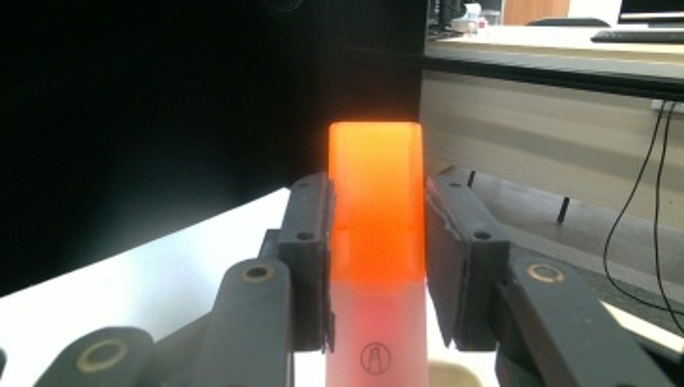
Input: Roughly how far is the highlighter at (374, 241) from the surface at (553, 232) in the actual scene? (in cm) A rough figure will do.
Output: The straight-line distance between the highlighter at (374, 241) and the surface at (553, 232) is 174 centimetres.
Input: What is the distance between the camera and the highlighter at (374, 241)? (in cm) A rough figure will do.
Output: The highlighter at (374, 241) appears at a camera distance of 8 centimetres.
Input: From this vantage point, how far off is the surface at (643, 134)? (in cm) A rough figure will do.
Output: From the lens, the surface at (643, 134) is about 116 centimetres away.
